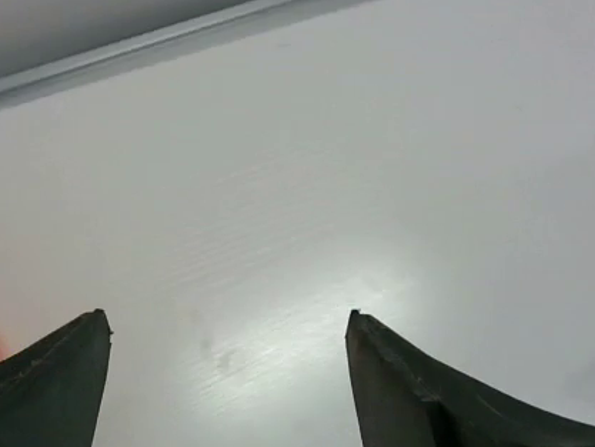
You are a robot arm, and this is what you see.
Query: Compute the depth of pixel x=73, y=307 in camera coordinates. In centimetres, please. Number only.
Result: 35.3
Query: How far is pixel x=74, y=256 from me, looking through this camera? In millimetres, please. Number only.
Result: 364
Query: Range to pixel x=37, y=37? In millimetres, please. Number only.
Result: 412
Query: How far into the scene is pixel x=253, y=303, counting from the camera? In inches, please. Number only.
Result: 15.6
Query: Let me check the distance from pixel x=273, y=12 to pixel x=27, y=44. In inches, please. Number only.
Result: 7.9
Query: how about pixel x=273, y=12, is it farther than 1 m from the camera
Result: No.
